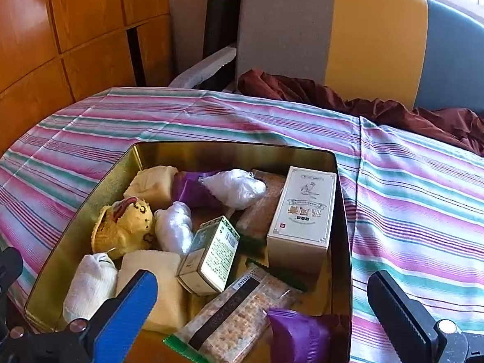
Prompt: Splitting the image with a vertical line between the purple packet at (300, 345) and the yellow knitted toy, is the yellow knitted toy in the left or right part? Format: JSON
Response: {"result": "left"}

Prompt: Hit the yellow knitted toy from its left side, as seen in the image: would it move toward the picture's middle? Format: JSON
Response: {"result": "yes"}

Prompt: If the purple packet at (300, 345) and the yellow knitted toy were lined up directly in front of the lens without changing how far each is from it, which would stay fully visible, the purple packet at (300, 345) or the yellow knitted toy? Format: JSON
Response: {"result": "the purple packet"}

